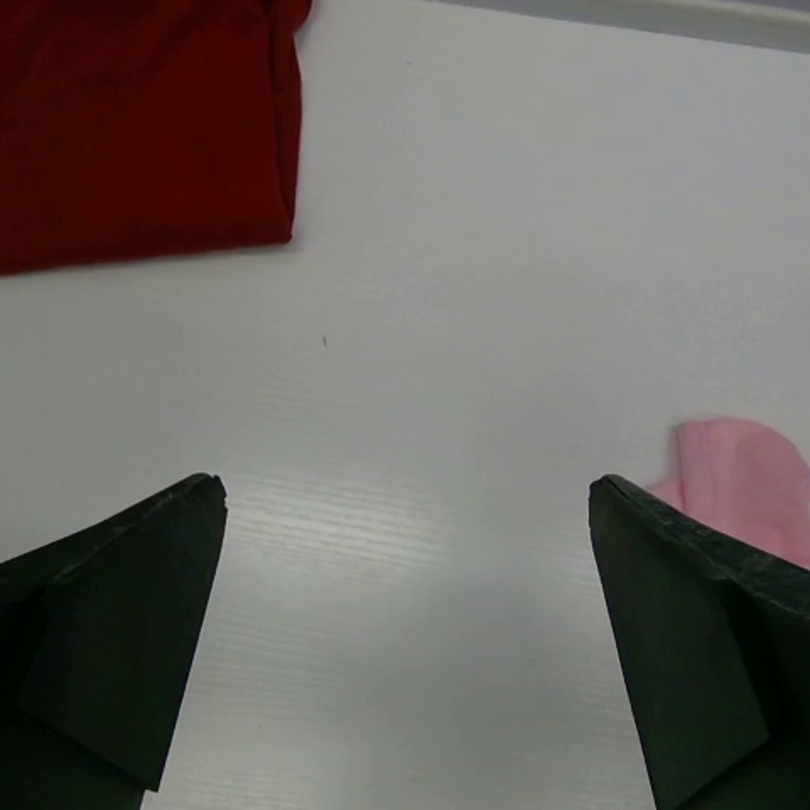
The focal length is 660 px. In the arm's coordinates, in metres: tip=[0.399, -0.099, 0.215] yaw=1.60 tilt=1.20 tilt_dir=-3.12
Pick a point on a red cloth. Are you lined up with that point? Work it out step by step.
Red cloth: at (66, 130)
Spot straight below the gripper: (412, 564)
Error right in the picture ≈ -0.198 m
Error up in the picture ≈ 0.237 m
Picture right, in the arm's axes = (cos(yaw), sin(yaw)) = (cos(1.60), sin(1.60)) = (-0.029, 1.000)
Picture up, in the arm's axes = (-sin(yaw), cos(yaw)) = (-1.000, -0.029)
Move = error right · picture right + error up · picture up = -0.198 · (-0.029, 1.000) + 0.237 · (-1.000, -0.029) = (-0.231, -0.205) m
Target = tip + move = (0.399, -0.099) + (-0.231, -0.205) = (0.168, -0.304) m
Length of the move = √((-0.231)² + (-0.205)²) = 0.309 m
Lined up (within 0.02 m)? 0.309 ≥ 0.02, so no
